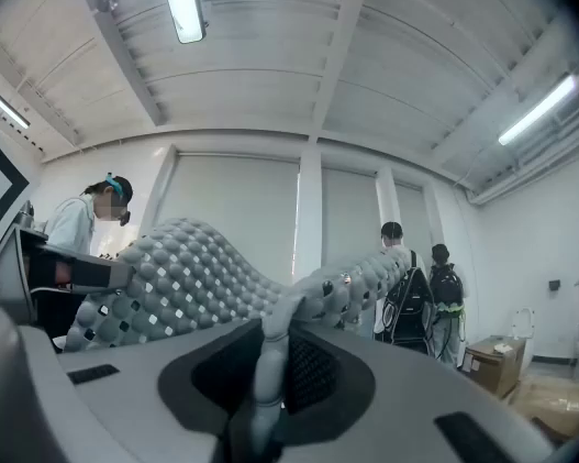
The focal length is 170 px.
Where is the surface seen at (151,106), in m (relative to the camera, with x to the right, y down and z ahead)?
(-1.426, -1.369, 1.166)

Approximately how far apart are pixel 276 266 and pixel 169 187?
1.451 m

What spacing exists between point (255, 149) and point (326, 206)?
994 millimetres

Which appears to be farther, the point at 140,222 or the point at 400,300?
the point at 140,222

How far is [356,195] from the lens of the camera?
1.804 m

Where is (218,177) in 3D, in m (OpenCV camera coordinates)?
(-0.759, -0.589, 1.639)

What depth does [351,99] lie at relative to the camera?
1329mm

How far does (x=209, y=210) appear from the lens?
152.3 centimetres

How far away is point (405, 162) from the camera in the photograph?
72.19 inches

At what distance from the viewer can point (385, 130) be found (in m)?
1.582

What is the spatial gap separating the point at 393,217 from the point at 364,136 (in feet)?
2.998

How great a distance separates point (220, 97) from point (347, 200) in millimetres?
1700

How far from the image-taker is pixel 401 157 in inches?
67.72

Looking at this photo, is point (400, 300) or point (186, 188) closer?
point (400, 300)

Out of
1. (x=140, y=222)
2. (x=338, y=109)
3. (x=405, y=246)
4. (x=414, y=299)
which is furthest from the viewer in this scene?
(x=405, y=246)

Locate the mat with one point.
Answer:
(184, 273)

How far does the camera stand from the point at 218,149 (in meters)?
1.667

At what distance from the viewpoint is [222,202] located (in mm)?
1565
